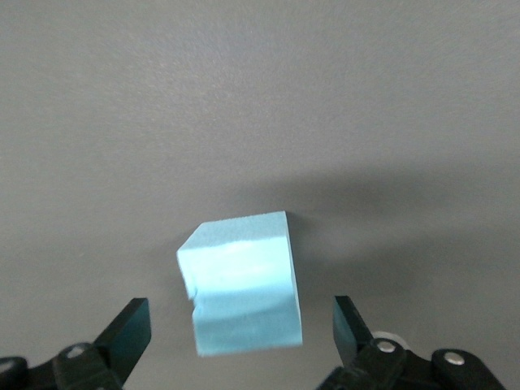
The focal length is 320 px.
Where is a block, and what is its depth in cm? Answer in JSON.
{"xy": [236, 262], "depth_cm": 16.2}
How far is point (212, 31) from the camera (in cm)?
19.3
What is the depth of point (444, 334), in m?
0.224
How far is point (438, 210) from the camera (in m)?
0.208
